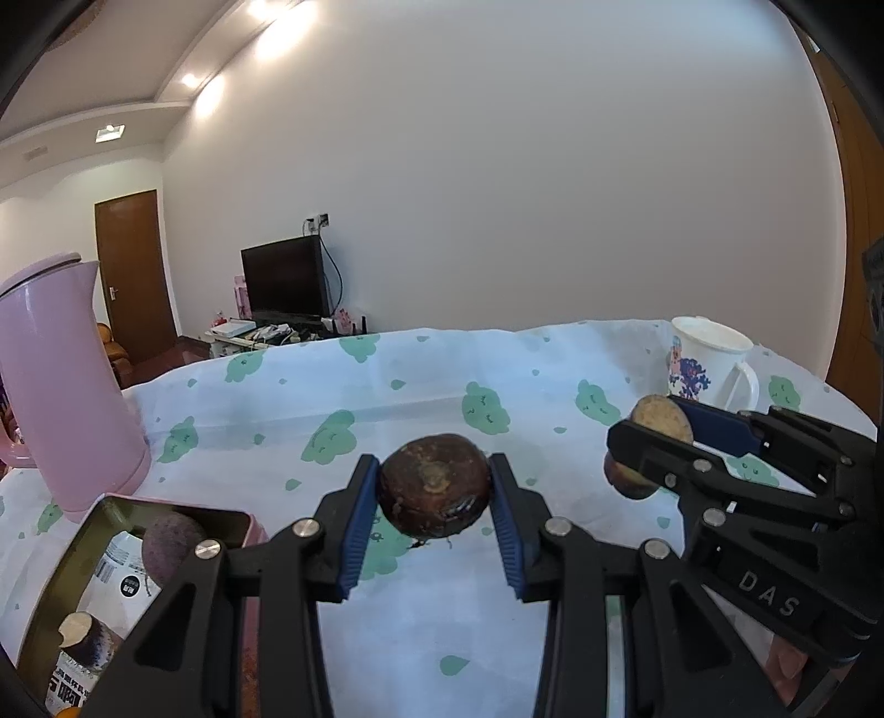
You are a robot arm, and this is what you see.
Do you know how wide the dark brown round fruit @ <434, 491> is? -> 37 mm.
Compare the depth of the desk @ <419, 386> and the purplish round fruit @ <170, 543>; which is closer to the camera? -> The purplish round fruit.
I'd like to know the distance between the purplish round fruit @ <170, 543> and the dark brown round fruit @ <434, 491>. -> 151 mm.
